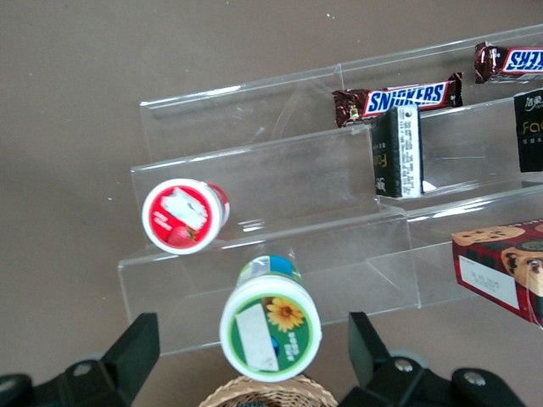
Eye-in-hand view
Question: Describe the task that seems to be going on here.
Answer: The gripper seems to be picking up or placing packaged goods on a clear tiered display rack.

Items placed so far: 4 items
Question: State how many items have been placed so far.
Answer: So far, 4 items have been placed.

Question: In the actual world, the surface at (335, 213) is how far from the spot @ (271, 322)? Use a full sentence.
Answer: A straight line from the surface at (335, 213) to the spot @ (271, 322) would be 17.0 cm long.

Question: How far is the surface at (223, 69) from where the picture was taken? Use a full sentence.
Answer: The surface at (223, 69) appears at a camera distance of 39.4 cm.

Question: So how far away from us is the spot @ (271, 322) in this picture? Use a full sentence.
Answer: The depth of the spot @ (271, 322) is 17.1 cm.

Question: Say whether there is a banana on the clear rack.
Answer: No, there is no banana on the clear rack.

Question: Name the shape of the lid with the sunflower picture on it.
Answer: The lid is round.

